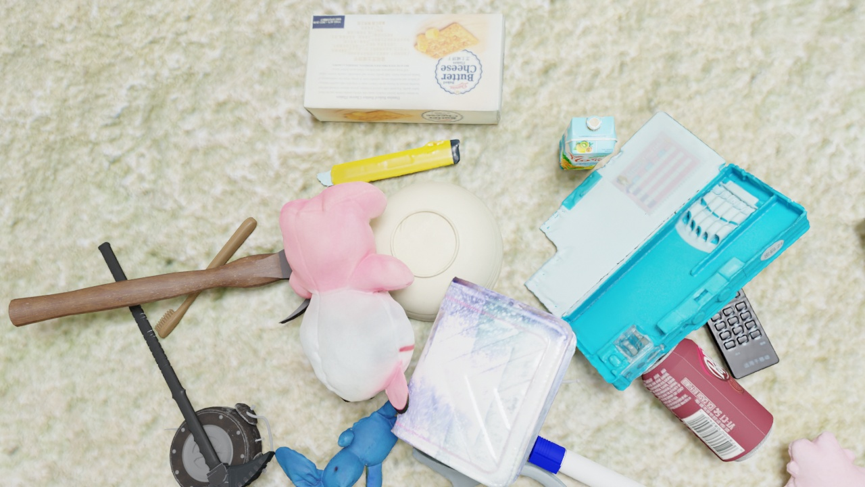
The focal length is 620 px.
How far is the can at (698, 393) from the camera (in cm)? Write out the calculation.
Opposite edges: (664, 359), (757, 448)
True size parallel to the image plane ≈ 12.2 cm
Size in the image = √((757 − 664)² + (448 − 359)²) = 129 px
Distance from the camera = focal length × true size / size in the image = 620 × 12.2 / 129 = 58.6 cm
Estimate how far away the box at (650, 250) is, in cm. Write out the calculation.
Opposite edges: (581, 353), (768, 185)
True size parallel to the image plane ≈ 24.6 cm
Size in the image = √((768 − 581)² + (353 − 185)²) = 251 px
Distance from the camera = focal length × true size / size in the image = 620 × 24.6 / 251 = 60.8 cm
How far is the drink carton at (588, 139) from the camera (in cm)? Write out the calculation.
Opposite edges: (559, 142), (616, 141)
True size parallel to the image plane ≈ 5.5 cm
Size in the image = √((616 − 559)² + (142 − 141)²) = 57 px
Distance from the camera = focal length × true size / size in the image = 620 × 5.5 / 57 = 59.8 cm
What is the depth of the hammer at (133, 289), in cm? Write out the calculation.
Opposite edges: (9, 312), (289, 264)
True size parallel to the image plane ≈ 29.8 cm
Size in the image = √((289 − 9)² + (312 − 264)²) = 284 px
Distance from the camera = focal length × true size / size in the image = 620 × 29.8 / 284 = 65.1 cm
